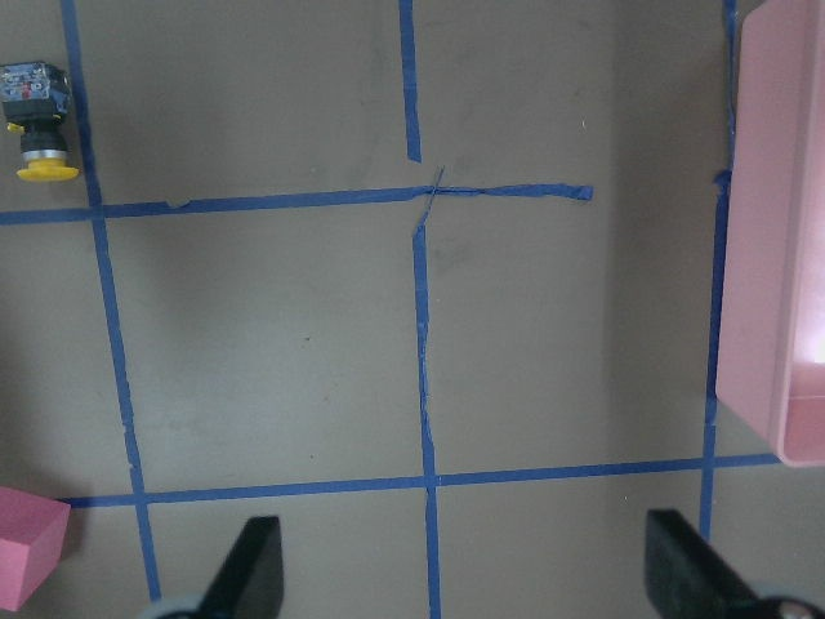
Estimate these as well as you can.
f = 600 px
How far the fingers are from the pink bin @ (771,347)? Use inches. Return JSON.

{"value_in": 13.0}

